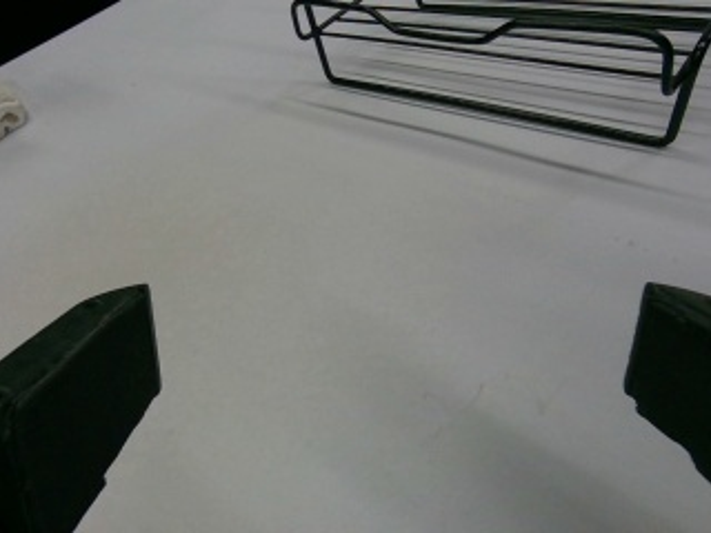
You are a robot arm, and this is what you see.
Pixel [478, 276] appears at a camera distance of eighteen centimetres.
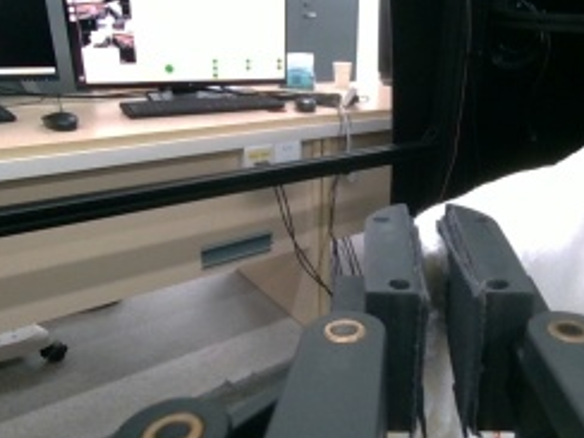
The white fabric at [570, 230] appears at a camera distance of fifteen centimetres.
